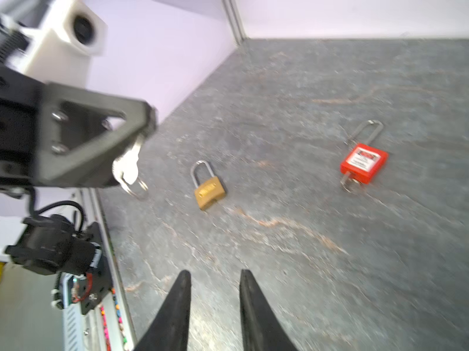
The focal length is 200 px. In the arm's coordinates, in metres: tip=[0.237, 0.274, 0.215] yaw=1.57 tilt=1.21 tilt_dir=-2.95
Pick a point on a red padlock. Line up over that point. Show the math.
Red padlock: pixel (366, 158)
Going straight down, the gripper lands at: (288, 318)
Offset right in the picture ~ 0.150 m
Offset up in the picture ~ 0.163 m
Picture right, in the arm's axes = (cos(yaw), sin(yaw)) = (cos(1.57), sin(1.57)) = (0.001, 1.000)
Picture up, in the arm's axes = (-sin(yaw), cos(yaw)) = (-1.000, 0.001)
Move = offset right * picture right + offset up * picture up = 0.150 * (0.001, 1.000) + 0.163 * (-1.000, 0.001) = (-0.163, 0.150) m
Goal = tip + move = (0.237, 0.274) + (-0.163, 0.150) = (0.074, 0.424) m
Length of the move = sqrt((-0.163)**2 + 0.150**2) = 0.222 m
Already lined up (within 0.02 m)? 0.222 >= 0.02, so no
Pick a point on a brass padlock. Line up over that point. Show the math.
Brass padlock: pixel (210, 192)
Going straight down, the gripper lands at: (288, 318)
Offset right in the picture ~ -0.098 m
Offset up in the picture ~ 0.189 m
Picture right, in the arm's axes = (cos(yaw), sin(yaw)) = (cos(1.57), sin(1.57)) = (0.001, 1.000)
Picture up, in the arm's axes = (-sin(yaw), cos(yaw)) = (-1.000, 0.001)
Move = offset right * picture right + offset up * picture up = -0.098 * (0.001, 1.000) + 0.189 * (-1.000, 0.001) = (-0.189, -0.098) m
Goal = tip + move = (0.237, 0.274) + (-0.189, -0.098) = (0.048, 0.176) m
Length of the move = sqrt((-0.189)**2 + (-0.098)**2) = 0.213 m
Already lined up (within 0.02 m)? 0.213 >= 0.02, so no
